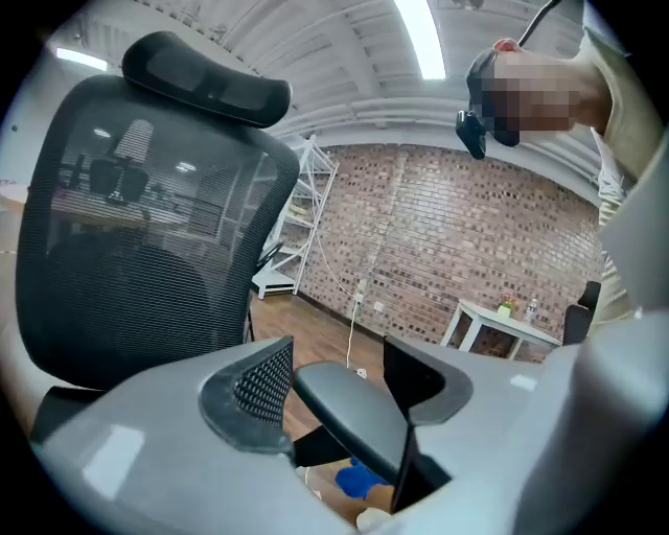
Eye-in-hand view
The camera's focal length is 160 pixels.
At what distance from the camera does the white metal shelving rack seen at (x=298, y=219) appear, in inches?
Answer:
About 73.8 in.
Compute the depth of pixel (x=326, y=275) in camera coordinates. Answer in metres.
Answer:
It's 2.048 m away.
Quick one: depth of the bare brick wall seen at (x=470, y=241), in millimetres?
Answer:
The camera is 1272 mm from the bare brick wall seen at (x=470, y=241).
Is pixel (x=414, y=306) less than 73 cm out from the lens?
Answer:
no
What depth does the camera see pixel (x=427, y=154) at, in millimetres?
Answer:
The camera is 1501 mm from pixel (x=427, y=154).
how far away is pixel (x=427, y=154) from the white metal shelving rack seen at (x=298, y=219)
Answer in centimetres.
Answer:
Somewhere around 176.5 cm.
